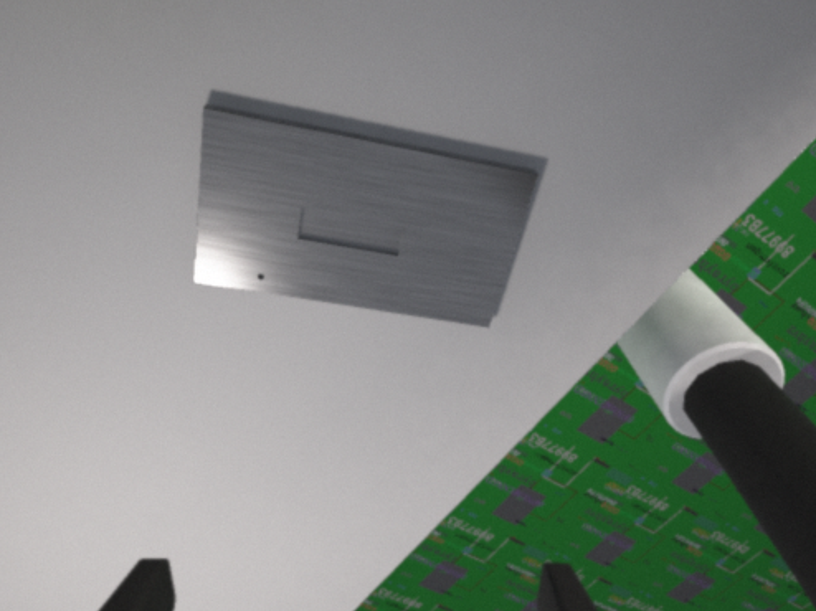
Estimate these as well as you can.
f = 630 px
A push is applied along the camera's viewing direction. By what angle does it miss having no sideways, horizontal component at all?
29°
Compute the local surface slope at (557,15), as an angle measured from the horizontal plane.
0°
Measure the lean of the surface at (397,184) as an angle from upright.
90°
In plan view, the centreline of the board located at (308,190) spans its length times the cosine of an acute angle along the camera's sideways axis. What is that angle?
12°
